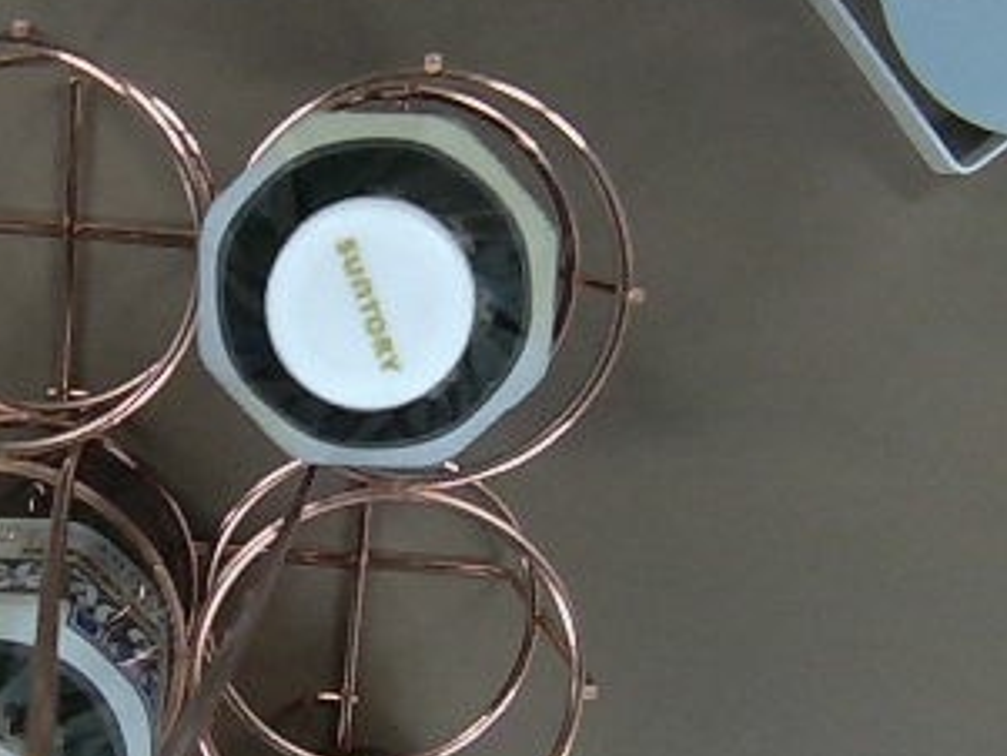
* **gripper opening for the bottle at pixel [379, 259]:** 2.6 inches
